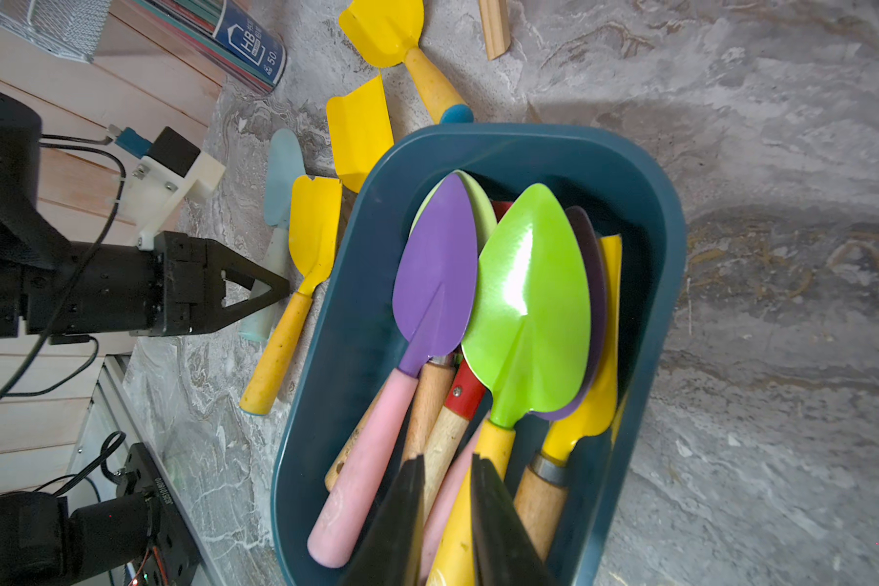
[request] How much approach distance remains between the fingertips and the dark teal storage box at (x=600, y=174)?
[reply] The dark teal storage box is 91 millimeters ahead.
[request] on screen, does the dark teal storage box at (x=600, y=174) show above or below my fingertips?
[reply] The dark teal storage box at (x=600, y=174) appears above the fingertips in the shot.
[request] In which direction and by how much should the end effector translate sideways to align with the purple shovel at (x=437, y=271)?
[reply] 9 millimeters to the left or so.
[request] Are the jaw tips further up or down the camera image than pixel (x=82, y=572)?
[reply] The jaw tips are further up in the camera image.
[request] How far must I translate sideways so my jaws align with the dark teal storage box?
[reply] Just about 66 millimeters to the right.
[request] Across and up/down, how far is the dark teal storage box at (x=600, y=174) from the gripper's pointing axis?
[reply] Shift 66 millimeters to the right and 65 millimeters up.
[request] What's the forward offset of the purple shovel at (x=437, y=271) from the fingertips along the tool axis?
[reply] That'd be 121 millimeters.
